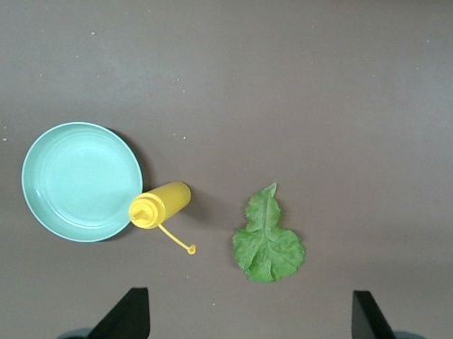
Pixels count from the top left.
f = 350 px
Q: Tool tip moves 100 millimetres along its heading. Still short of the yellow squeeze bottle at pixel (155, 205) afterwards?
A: yep
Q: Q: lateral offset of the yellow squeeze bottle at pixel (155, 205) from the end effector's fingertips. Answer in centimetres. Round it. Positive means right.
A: -14
